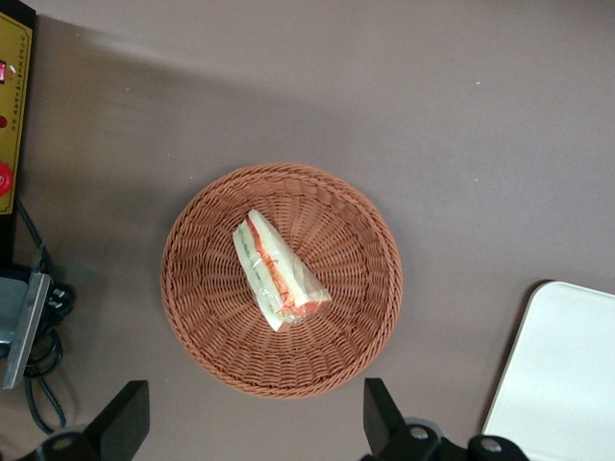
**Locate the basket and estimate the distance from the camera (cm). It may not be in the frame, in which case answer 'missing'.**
<198, 287>, 49.4 cm

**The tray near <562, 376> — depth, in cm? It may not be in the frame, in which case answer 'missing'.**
51.3 cm

